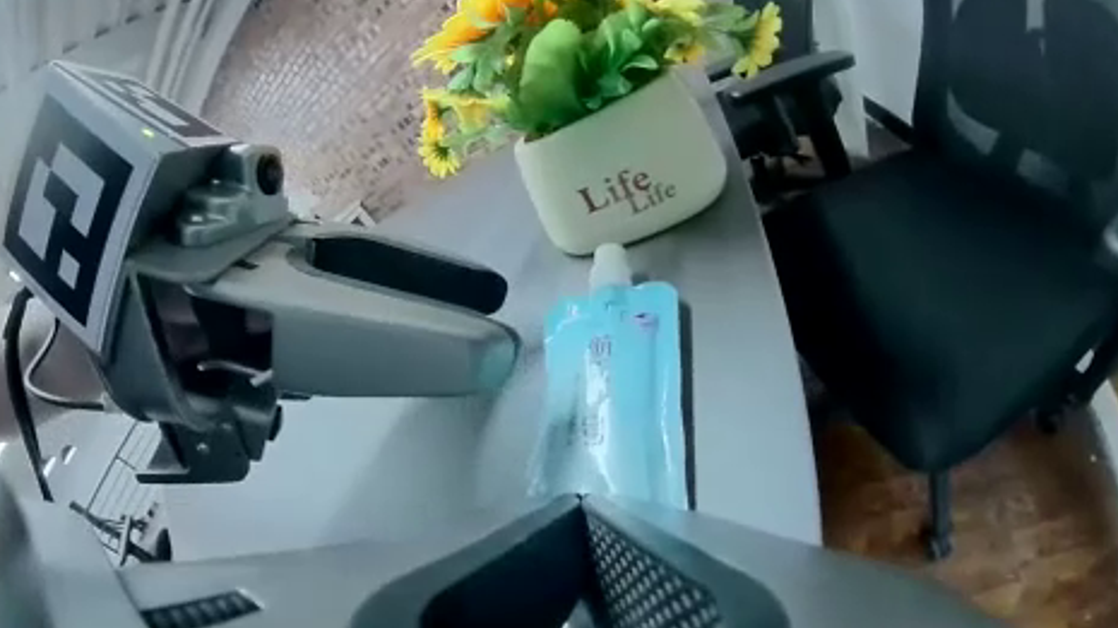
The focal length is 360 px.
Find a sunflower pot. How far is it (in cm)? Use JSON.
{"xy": [626, 186], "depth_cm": 19.1}
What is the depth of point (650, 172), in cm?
18.5
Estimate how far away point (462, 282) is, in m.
0.174
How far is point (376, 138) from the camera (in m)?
2.042
